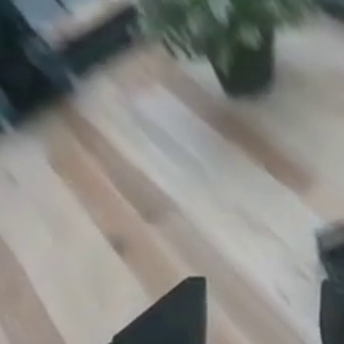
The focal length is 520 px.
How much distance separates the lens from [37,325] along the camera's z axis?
1.660 ft

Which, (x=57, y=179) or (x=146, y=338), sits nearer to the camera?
(x=146, y=338)

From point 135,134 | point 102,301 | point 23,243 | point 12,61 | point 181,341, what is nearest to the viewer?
point 181,341

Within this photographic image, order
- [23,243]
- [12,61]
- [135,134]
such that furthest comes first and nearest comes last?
[12,61] > [135,134] > [23,243]

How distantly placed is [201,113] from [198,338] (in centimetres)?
55.7

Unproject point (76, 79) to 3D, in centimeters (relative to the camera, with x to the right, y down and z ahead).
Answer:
(-13.1, -12.8, 74.7)

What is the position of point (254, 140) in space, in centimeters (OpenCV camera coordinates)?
(9.4, -3.5, 58.0)

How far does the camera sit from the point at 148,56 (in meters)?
0.74

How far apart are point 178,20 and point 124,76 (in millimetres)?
221

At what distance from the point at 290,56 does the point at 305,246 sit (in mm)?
281

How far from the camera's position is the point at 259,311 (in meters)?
0.45

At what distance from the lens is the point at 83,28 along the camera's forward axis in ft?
2.63

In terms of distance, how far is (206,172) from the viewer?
1.869ft

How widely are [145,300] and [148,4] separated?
0.29 meters

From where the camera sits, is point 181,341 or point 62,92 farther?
point 62,92

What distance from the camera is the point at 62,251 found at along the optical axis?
558 millimetres

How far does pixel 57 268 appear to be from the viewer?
54.5 cm

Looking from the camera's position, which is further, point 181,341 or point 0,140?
point 0,140

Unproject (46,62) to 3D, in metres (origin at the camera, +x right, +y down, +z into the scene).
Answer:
(-0.169, -0.148, 0.731)

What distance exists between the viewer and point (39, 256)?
1.845 ft

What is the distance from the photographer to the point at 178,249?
515 millimetres

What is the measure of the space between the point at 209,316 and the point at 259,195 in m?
0.14

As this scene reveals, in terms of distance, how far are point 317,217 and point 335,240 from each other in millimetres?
47
